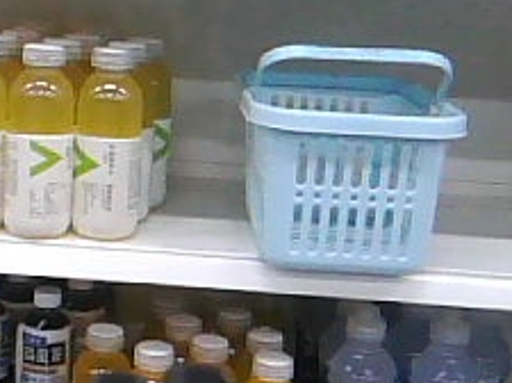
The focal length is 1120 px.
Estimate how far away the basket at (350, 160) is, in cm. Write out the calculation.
True size ≈ 17.4 cm
Edges: (249, 157), (442, 163)
Size in the image = √((442 - 249)² + (163 - 157)²) = 193 px
Depth = focal length × true size / size in the image = 1120 × 17.4 / 193 = 101.0 cm
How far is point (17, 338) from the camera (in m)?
1.212
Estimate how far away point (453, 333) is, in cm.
116.7
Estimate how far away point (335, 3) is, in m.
1.366
